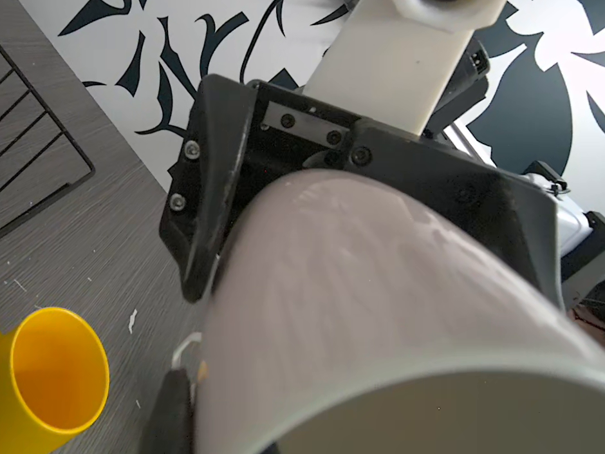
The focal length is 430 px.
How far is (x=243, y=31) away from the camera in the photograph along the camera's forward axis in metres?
0.719

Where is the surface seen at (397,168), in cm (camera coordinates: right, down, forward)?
(3.4, -2.2, 17.4)

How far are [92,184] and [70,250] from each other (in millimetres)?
129

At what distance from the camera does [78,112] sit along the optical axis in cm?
62.9

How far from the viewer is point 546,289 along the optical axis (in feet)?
0.461

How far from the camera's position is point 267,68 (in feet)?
2.432

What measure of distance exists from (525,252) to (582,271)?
0.318m

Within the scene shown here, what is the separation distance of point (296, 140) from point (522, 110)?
27.26 inches

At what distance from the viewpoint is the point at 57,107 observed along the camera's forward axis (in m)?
0.584

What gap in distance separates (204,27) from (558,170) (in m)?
0.623

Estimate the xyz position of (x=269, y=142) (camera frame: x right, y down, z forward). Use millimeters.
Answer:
(-15, -34, 183)

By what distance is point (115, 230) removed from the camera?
22.47 inches

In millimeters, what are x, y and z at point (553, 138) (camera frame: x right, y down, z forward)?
(384, -141, 781)

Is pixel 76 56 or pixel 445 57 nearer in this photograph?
pixel 445 57

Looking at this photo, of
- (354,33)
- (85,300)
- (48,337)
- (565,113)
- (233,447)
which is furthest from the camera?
(565,113)

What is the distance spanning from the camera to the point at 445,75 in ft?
0.561

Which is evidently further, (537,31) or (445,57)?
(537,31)

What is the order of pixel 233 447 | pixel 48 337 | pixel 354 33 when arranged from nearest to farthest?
pixel 233 447
pixel 354 33
pixel 48 337

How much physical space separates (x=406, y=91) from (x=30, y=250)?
41.7 cm

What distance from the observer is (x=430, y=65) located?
0.552 ft

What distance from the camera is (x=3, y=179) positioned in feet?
1.413

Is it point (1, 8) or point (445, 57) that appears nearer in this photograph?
point (445, 57)

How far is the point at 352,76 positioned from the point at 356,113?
0.014 m
